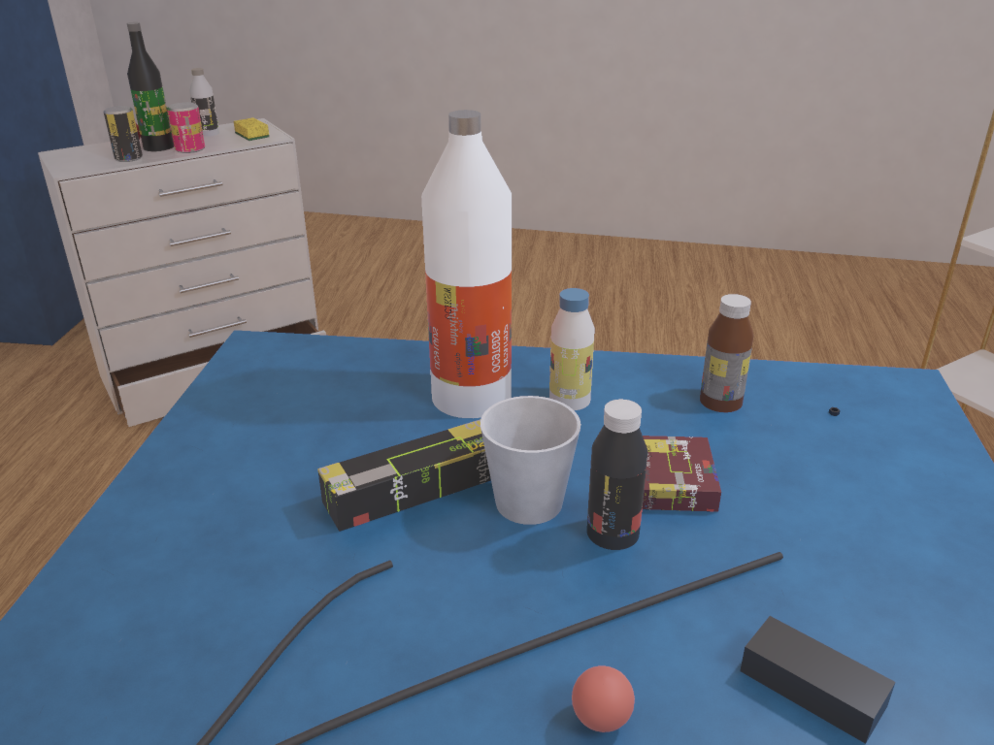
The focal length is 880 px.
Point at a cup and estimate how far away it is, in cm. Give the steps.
Position in the image: (529, 472)
Edge pixels: (530, 396), (530, 524)
Span in the image = 524 - 396 = 128 px
True span ≈ 11.6 cm
Depth = focal length * true span / span in the image = 880 * 11.6 / 128 = 79.8 cm
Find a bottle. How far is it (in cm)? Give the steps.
Position in the image: (468, 274)
Edge pixels: (425, 263), (511, 263)
Span in the image = 511 - 425 = 86 px
True span ≈ 8.4 cm
Depth = focal length * true span / span in the image = 880 * 8.4 / 86 = 86.0 cm
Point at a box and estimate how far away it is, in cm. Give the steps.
Position in the image: (404, 475)
Edge pixels: (396, 445), (415, 506)
Span in the image = sqrt((415 - 396)^2 + (506 - 445)^2) = 64 px
True span ≈ 5.9 cm
Depth = focal length * true span / span in the image = 880 * 5.9 / 64 = 81.1 cm
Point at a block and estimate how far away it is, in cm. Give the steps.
Position in the image: (817, 678)
Edge pixels: (799, 704), (831, 649)
Span in the image = sqrt((831 - 799)^2 + (704 - 649)^2) = 64 px
True span ≈ 4.6 cm
Depth = focal length * true span / span in the image = 880 * 4.6 / 64 = 63.2 cm
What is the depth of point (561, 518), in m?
0.800
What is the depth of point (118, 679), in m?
0.648
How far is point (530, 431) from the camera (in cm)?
82.2
